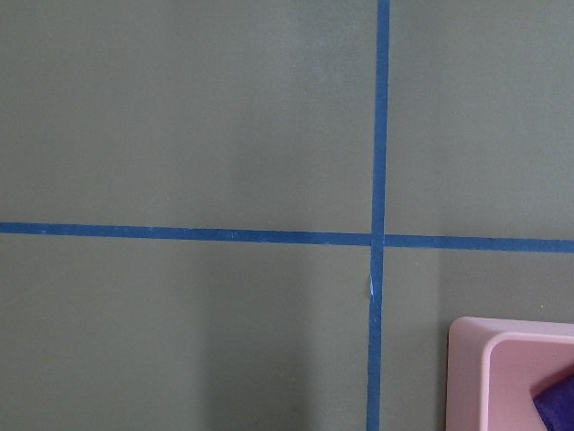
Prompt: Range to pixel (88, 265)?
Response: Its depth is about 37.1 cm.

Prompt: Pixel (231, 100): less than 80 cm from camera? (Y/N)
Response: Y

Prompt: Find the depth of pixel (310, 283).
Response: Maybe 34.9 cm.

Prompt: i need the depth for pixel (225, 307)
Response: Maybe 35.6 cm.

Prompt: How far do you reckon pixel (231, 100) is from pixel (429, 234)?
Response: Looks like 20.1 cm.

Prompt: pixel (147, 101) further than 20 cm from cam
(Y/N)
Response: Y

